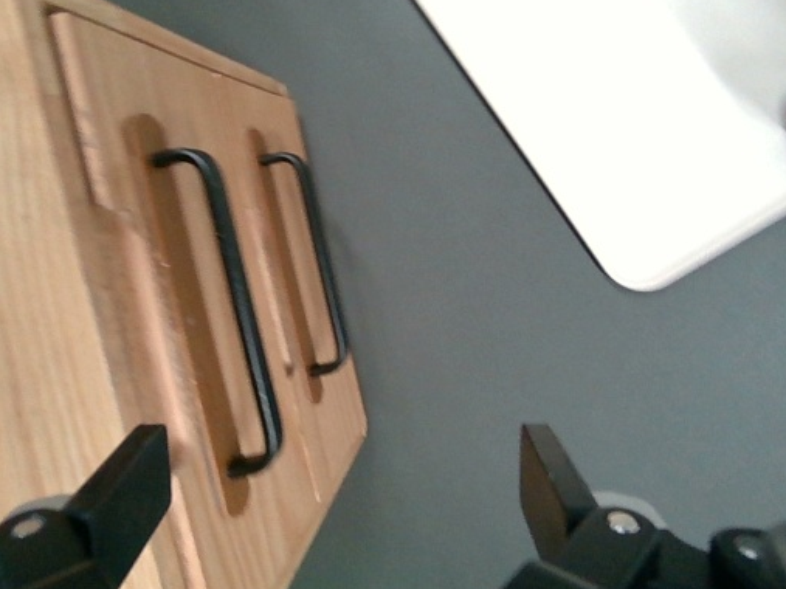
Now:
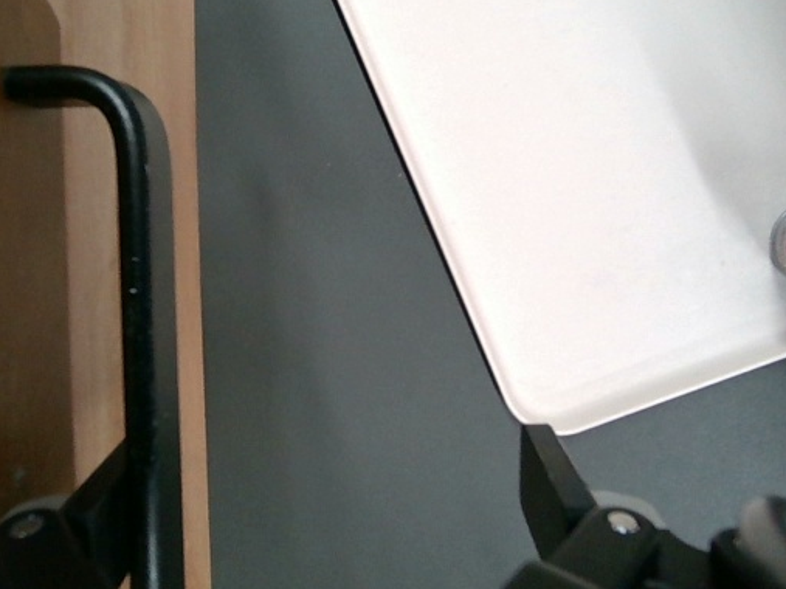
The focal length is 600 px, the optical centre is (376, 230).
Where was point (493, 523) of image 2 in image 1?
[613, 364]
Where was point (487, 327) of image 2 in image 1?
[581, 223]
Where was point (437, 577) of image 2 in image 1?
[580, 412]
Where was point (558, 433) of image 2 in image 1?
[649, 288]
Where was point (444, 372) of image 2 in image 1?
[555, 262]
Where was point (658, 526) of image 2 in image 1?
on the gripper
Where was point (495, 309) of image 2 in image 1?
[584, 208]
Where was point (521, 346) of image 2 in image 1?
[609, 231]
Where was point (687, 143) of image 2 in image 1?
[704, 56]
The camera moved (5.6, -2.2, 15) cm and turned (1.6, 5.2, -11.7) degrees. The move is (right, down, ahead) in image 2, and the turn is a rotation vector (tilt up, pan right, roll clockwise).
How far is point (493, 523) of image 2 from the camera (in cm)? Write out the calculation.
Same point in image 1: (613, 364)
Lens distortion: small
Without the rotation = (613, 364) rotated by (-1.6, -5.2, 11.7) degrees = (521, 416)
Parallax in y = 416 - 523 = -107 px
Pixels from centre = 416 - 230 = 186 px
Depth = (focal length * move down - pixels from centre * move ahead) / parallax = (600 * (-2.2) - 186 * 15) / (-107) = (-1320 - 2790) / (-107) = -4110 / (-107) = 38.4 cm
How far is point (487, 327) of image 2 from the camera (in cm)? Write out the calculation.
Same point in image 1: (581, 223)
Lens distortion: small
Without the rotation = (581, 223) rotated by (-1.6, -5.2, 11.7) degrees = (518, 275)
Parallax in y = 275 - 327 = -52 px
Pixels from centre = 275 - 230 = 45 px
Depth = (focal length * move down - pixels from centre * move ahead) / parallax = (600 * (-2.2) - 45 * 15) / (-52) = (-1320 - 675) / (-52) = -1995 / (-52) = 38.4 cm
